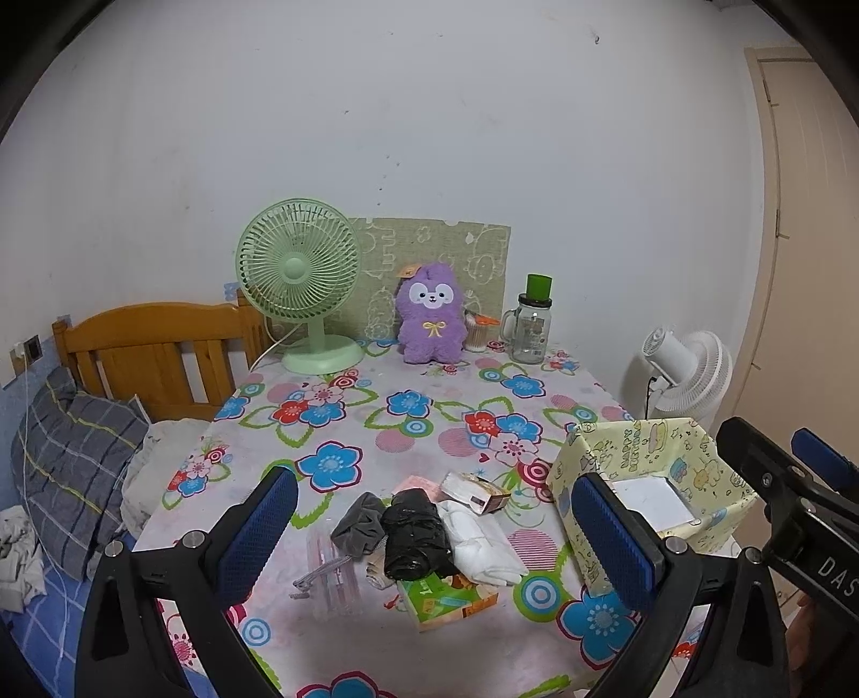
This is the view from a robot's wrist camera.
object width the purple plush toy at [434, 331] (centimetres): 13
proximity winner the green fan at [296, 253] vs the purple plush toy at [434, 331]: green fan
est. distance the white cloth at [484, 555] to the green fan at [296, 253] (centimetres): 47
